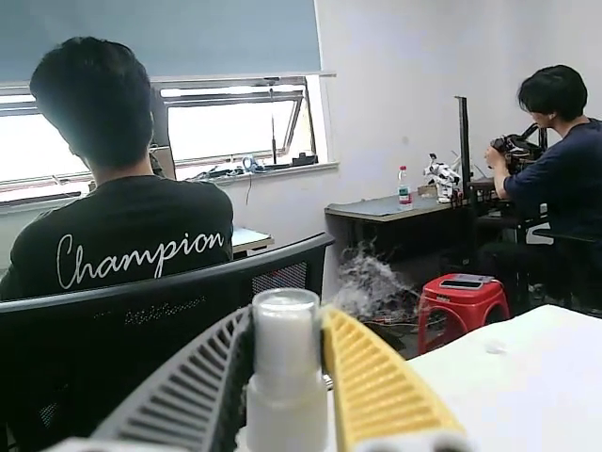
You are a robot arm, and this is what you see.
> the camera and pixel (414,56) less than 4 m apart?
yes
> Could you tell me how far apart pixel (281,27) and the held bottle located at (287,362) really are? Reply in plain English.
About 2.36 m, straight-line.
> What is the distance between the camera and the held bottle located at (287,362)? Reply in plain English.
Close to 0.12 m.
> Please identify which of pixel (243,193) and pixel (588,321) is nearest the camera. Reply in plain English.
Closer: pixel (588,321)
